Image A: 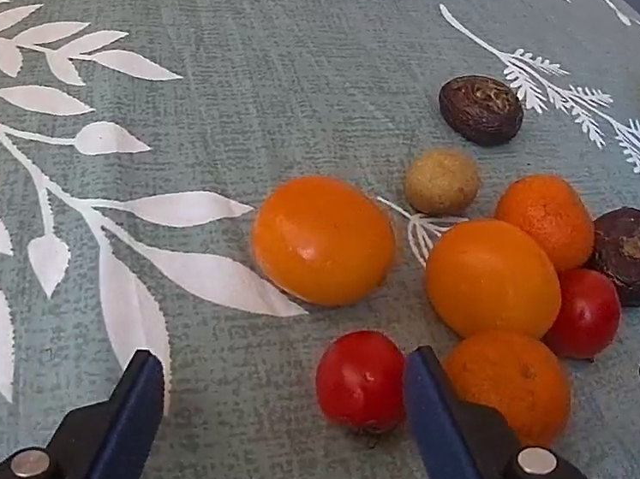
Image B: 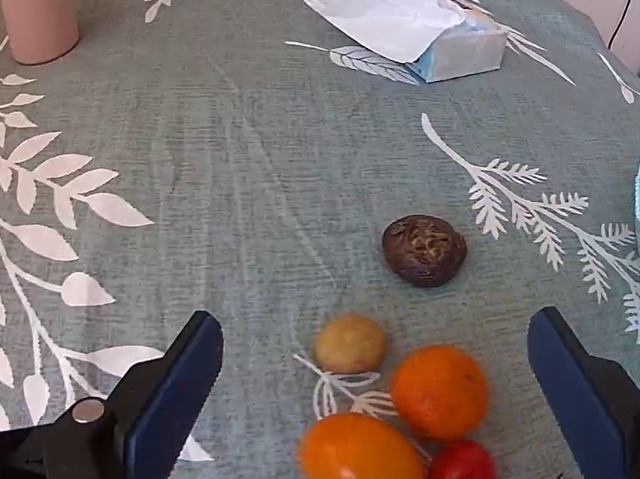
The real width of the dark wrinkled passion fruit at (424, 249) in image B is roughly 1.6 inches.
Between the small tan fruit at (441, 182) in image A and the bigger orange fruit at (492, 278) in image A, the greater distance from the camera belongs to the small tan fruit.
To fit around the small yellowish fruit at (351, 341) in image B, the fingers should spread 1.2 inches.
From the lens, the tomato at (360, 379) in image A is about 4.8 inches away.
